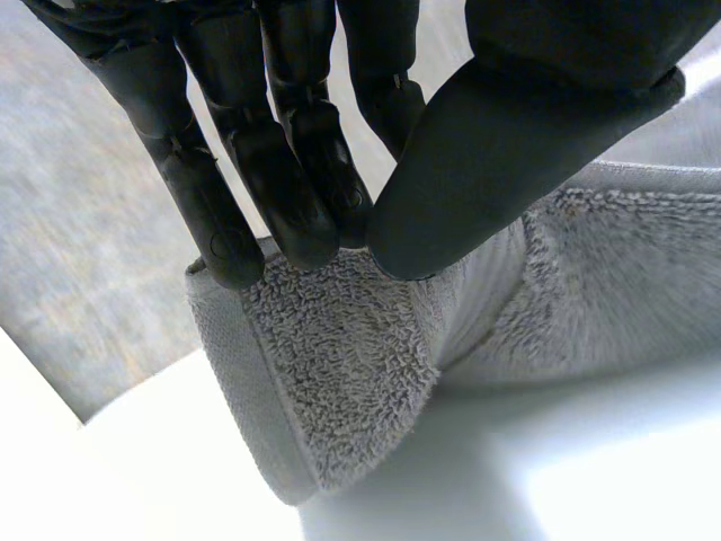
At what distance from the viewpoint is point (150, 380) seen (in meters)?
0.58

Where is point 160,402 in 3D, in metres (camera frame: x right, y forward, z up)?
(-0.222, 0.485, -0.142)

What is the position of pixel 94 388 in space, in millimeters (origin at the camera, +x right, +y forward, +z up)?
(-352, 576, -150)

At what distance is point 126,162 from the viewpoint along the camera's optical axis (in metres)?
0.54

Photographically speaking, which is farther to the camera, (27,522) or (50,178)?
(50,178)

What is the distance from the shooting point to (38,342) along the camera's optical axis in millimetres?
549

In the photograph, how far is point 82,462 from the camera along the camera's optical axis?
0.44 meters

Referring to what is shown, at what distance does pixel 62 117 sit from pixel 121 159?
0.244 ft

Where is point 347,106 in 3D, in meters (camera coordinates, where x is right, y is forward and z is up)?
(-0.019, 0.594, 0.226)

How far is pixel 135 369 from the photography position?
586 millimetres

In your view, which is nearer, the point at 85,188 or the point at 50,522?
the point at 50,522

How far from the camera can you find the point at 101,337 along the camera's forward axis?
22.35 inches

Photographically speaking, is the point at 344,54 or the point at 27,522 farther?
the point at 344,54

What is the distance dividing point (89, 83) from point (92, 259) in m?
0.21

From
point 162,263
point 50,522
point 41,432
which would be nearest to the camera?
point 50,522

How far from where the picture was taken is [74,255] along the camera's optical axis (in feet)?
1.78

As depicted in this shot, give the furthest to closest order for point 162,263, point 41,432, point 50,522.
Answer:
point 162,263 > point 41,432 > point 50,522

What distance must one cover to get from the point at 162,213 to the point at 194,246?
0.182 ft

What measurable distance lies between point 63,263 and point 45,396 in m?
0.16

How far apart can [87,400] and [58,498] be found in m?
0.21

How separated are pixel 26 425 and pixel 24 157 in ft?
0.99

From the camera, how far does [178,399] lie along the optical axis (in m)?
0.47

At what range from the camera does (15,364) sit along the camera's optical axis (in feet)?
1.67
